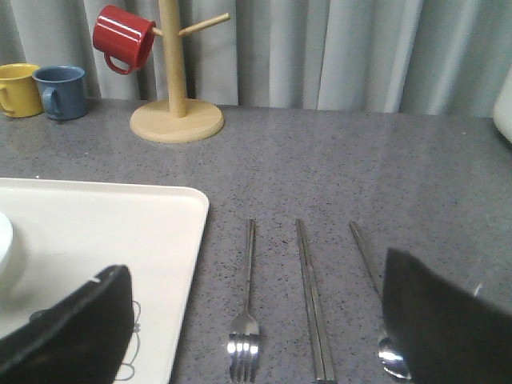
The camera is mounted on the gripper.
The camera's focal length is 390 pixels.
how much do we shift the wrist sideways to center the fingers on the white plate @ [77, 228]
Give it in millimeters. 193 millimeters left.
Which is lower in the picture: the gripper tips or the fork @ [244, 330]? The fork @ [244, 330] is lower in the picture.
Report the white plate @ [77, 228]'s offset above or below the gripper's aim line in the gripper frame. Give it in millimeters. Move the gripper 123 millimeters down.
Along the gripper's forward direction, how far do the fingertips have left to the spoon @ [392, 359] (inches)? Approx. 5.7 inches.
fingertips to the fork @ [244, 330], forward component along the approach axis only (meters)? The fork @ [244, 330]: 0.167 meters.
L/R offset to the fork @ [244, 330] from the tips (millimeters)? For the fork @ [244, 330]: 12 millimeters left.
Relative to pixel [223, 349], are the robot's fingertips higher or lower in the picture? In the picture, the robot's fingertips appear higher than pixel [223, 349].
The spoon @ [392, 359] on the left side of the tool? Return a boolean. false
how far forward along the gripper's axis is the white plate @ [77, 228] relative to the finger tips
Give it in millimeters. Something like 280 millimeters.
